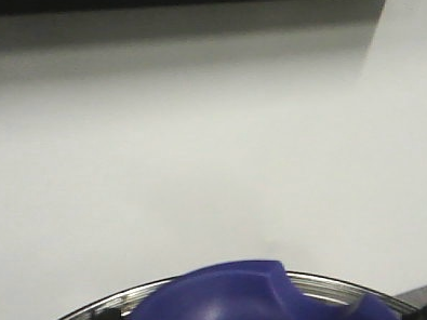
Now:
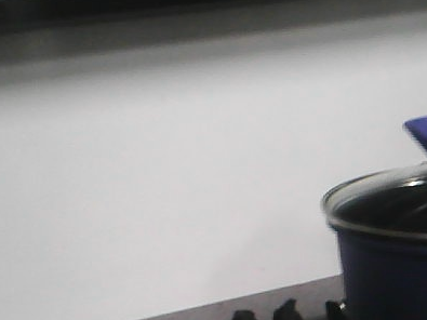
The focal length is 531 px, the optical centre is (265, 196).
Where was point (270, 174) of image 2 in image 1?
[56, 260]
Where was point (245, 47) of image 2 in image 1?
[4, 68]
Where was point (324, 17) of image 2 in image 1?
[144, 28]
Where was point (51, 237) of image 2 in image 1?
out of view
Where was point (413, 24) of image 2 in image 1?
[277, 46]
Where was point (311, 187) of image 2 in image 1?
[122, 272]
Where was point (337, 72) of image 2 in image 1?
[164, 112]
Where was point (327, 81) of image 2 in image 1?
[147, 125]
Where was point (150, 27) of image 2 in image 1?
out of view
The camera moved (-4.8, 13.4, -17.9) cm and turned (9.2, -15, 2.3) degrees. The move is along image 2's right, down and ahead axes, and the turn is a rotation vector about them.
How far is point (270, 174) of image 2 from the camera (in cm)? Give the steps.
Same point in image 1: (56, 260)
Lens distortion: small
With the camera's turn undone = (56, 260) rotated by (-9.2, 15, -2.3) degrees = (205, 348)
Shift in y = 348 - 174 = 174 px
Pixels from centre = 348 - 196 = 152 px
Depth = (focal length × move down - pixels from centre × move ahead) / shift = (531 × 13.4 - 152 × (-17.9)) / 174 = (7115.4 - (-2720.8)) / 174 = 9836.2 / 174 = 56.5 cm
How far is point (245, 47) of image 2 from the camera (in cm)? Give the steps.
Same point in image 1: (4, 68)
Lens distortion: small
With the camera's turn undone = (4, 68) rotated by (-9.2, 15, -2.3) degrees = (161, 170)
Shift in y = 170 - 47 = 123 px
Pixels from centre = 170 - 196 = -26 px
Depth = (focal length × move down - pixels from centre × move ahead) / shift = (531 × 13.4 - (-26) × (-17.9)) / 123 = (7115.4 - 465.4) / 123 = 6650 / 123 = 54.1 cm
